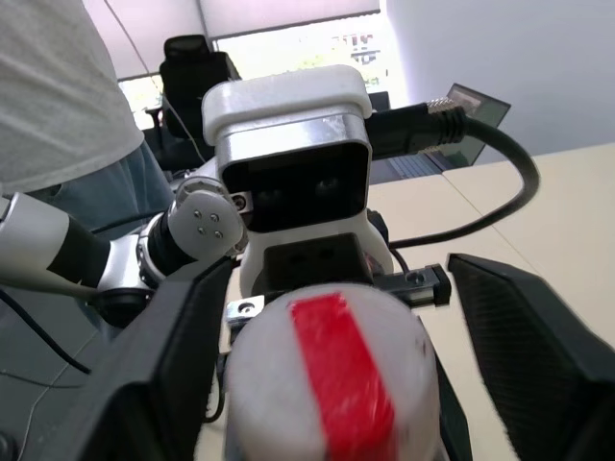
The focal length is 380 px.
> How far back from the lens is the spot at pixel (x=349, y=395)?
7.1 cm
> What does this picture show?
A close-up view from a robot gripper holding a whitish rounded object with a red stripe, with a robot arm, a camera-like device, a light tabletop and a partly visible person behind it.
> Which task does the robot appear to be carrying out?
Gripping or holding an object
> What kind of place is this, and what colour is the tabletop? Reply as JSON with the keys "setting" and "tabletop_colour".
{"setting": "indoor office or lab", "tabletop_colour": "light beige"}
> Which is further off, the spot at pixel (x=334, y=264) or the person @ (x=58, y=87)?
The person @ (x=58, y=87)
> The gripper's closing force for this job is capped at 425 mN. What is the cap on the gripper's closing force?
425 mN
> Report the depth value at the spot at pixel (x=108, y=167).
79.9 cm
